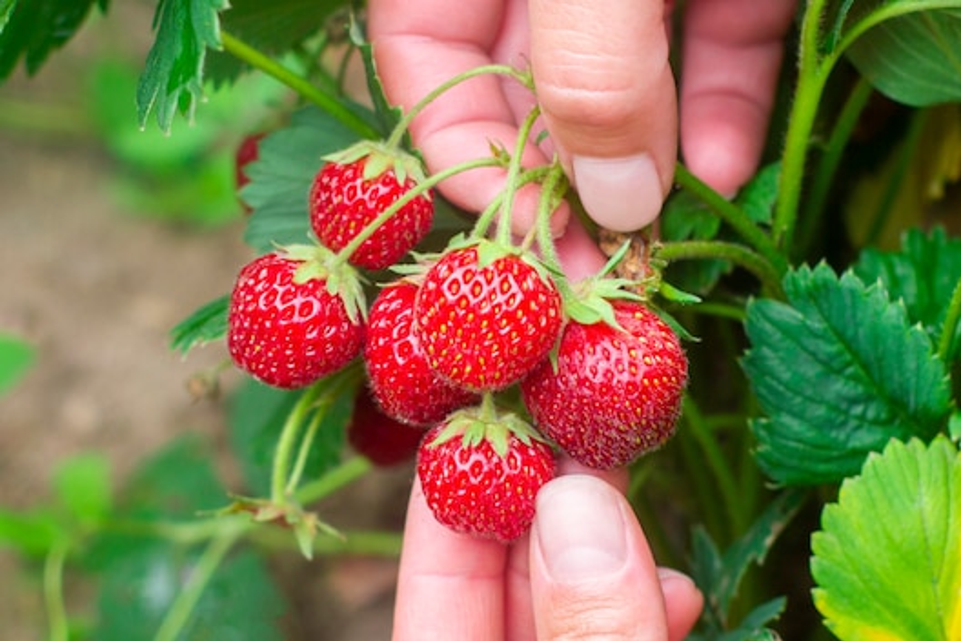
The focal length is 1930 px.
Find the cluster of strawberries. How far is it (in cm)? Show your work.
Pixel: (454, 346)
Opposite edges: (264, 255), (657, 445)
Span in the image = √((657 − 264)² + (445 − 255)²) = 437 px
Real span ≈ 6.4 cm
Distance = focal length × real span ÷ span in the image = 1930 × 6.4 ÷ 437 = 28.3 cm
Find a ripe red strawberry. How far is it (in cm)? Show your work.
Pixel: (610, 388)
Opposite edges: (554, 443), (668, 328)
Span in the image = √((668 − 554)² + (443 − 328)²) = 162 px
Real span ≈ 2.3 cm
Distance = focal length × real span ÷ span in the image = 1930 × 2.3 ÷ 162 = 27.4 cm
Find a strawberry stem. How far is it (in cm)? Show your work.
Pixel: (412, 197)
Opposite edges: (333, 259), (497, 157)
Span in the image = √((497 − 333)² + (259 − 157)²) = 193 px
Real span ≈ 2.8 cm
Distance = focal length × real span ÷ span in the image = 1930 × 2.8 ÷ 193 = 28.0 cm
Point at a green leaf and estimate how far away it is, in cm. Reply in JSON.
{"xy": [949, 576], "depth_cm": 28.6}
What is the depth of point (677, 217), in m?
0.315
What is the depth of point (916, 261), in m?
0.319
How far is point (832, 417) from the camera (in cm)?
30.5
